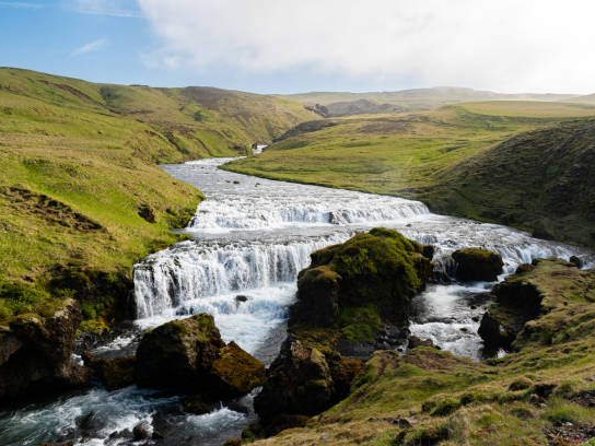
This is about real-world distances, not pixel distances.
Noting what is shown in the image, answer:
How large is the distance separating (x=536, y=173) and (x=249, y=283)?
5822 centimetres

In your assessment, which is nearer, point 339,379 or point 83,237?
point 339,379

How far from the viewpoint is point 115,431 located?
55.7 feet

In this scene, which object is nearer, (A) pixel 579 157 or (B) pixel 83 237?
(B) pixel 83 237

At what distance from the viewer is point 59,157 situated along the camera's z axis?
51.4m

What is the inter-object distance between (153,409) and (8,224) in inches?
898

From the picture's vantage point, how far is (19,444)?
16200mm

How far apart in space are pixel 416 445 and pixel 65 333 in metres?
19.8

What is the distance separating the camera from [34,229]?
31.6 m

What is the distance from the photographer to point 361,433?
35.2 feet

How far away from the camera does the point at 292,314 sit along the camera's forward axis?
28700 millimetres

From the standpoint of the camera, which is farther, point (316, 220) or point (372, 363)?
point (316, 220)

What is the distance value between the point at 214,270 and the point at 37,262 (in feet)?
44.5

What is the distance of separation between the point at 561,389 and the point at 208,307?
84.4ft

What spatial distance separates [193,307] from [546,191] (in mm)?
58749

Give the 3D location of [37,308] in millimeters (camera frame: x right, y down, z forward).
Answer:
(-14769, 4898, 20511)

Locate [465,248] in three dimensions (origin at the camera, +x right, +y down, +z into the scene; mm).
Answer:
(18434, 2836, 37877)

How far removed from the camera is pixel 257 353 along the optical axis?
24043mm

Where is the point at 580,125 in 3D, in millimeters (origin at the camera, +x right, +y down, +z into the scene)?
(57819, -19983, 69779)

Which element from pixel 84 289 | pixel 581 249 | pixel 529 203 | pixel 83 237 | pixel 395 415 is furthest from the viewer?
pixel 529 203

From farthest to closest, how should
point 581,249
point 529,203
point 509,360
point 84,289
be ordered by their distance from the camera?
point 529,203 → point 581,249 → point 84,289 → point 509,360

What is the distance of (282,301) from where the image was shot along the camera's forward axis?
3169cm

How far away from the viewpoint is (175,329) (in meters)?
20.5
